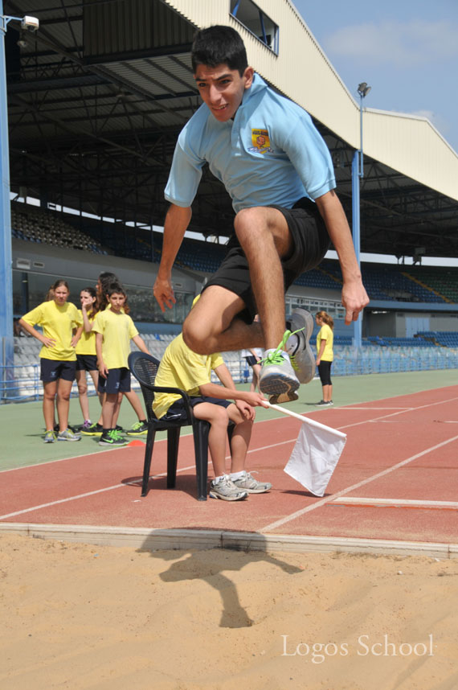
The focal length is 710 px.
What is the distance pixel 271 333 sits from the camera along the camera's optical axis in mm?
2996

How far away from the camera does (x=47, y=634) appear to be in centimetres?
286

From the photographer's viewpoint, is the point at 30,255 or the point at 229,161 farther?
the point at 30,255

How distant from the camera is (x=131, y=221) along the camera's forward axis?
43719 mm

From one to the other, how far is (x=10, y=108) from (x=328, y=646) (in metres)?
27.5

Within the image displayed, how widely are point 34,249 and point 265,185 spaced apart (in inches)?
1063

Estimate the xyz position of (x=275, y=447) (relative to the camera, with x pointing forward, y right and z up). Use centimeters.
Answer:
(855, 56, -124)

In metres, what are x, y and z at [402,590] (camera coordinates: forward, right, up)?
(3.12, 0.77, -1.08)

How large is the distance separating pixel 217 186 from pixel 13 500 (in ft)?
117

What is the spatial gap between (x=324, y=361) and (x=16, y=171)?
26278 millimetres

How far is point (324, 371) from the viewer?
14.2m

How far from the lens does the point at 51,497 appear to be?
5504 millimetres

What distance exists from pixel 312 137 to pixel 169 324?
103 feet

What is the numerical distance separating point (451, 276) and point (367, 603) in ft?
198

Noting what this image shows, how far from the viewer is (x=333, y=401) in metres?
16.1

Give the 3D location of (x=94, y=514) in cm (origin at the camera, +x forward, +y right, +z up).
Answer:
(486, -92, -116)

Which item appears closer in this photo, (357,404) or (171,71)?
(357,404)

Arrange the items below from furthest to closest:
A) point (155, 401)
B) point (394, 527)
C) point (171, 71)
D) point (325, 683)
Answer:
point (171, 71), point (155, 401), point (394, 527), point (325, 683)

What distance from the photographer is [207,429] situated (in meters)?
5.39

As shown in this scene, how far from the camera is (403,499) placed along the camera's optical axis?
5.15 m

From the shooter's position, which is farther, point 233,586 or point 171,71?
point 171,71

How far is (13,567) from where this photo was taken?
3.72 meters

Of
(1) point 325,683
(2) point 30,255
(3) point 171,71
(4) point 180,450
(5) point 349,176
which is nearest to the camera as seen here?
(1) point 325,683
